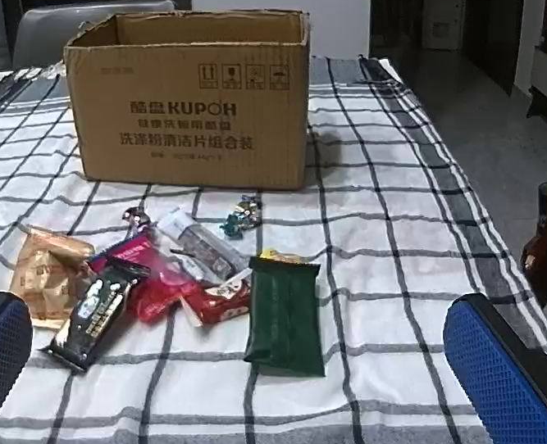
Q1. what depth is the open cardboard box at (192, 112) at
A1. about 45.5 centimeters

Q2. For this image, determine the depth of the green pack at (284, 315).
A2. about 33.6 centimeters

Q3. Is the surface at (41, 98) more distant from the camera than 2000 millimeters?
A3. no

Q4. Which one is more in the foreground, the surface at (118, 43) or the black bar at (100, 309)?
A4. the black bar at (100, 309)

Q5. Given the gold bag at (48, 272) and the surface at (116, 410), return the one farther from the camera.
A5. the gold bag at (48, 272)

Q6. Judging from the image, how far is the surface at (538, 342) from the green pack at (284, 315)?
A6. about 18.3 centimeters

